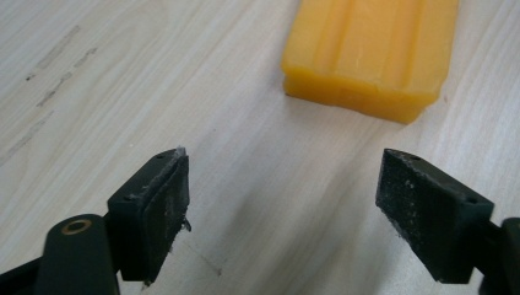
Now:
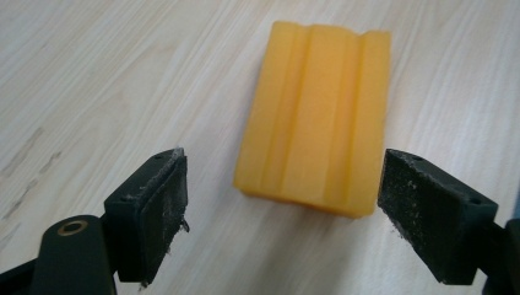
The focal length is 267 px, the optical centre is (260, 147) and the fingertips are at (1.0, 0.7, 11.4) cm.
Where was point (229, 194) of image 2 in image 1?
[270, 94]
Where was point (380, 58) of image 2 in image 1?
out of view
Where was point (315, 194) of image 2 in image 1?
[374, 75]
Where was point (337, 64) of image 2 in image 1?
out of view
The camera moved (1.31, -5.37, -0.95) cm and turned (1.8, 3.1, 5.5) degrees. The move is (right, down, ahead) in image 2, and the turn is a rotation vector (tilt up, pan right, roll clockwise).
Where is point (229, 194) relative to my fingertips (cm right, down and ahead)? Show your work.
In image 1: (270, 94)
Lens distortion: small
Without the rotation = (270, 94) rotated by (-1.8, -3.1, -5.5) degrees = (251, 103)
Shift in y = 103 − 194 = -91 px
Pixels from centre = 103 − 147 = -44 px
Depth = (focal length × move down − pixels from centre × move ahead) / shift = (267 × (-5.37) − (-44) × (-0.95)) / (-91) = (-1433.79 − 41.8) / (-91) = -1475.59 / (-91) = 16.2 cm
Right of the camera = (x − centre x) × depth / focal length = (229 − 260) × 16.2 / 267 = -1.9 cm
Down from the camera = (y − centre y) × depth / focal length = (194 − 147) × 16.2 / 267 = 2.9 cm
Offset = (right, down, depth) − fingertips = (-1.9, 2.9, 16.2) − (1.0, 0.7, 11.4) = (-2.9, 2.2, 4.8) cm
Is that point where the fingertips would close? no
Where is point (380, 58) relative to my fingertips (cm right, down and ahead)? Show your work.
In image 1: out of view, so can't triangulate
Depth ≈ 14.9 cm
Right of the camera = (x − centre x) × depth / focal length = (380 − 260) × 14.9 / 267 = 6.7 cm
Down from the camera = (y − centre y) × depth / focal length = (58 − 147) × 14.9 / 267 = -5.0 cm
Offset = (right, down, depth) − fingertips = (6.7, -5.0, 14.9) − (1.0, 0.7, 11.4) = (5.7, -5.7, 3.5) cm
Is that point where the fingertips would close? no
